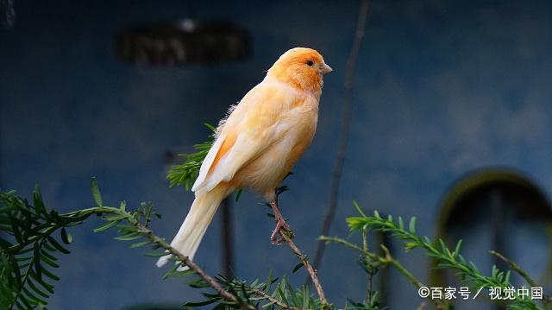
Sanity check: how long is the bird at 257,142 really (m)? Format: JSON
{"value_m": 0.13}

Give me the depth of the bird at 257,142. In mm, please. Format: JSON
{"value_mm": 660}

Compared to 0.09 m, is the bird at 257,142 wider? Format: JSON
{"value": false}

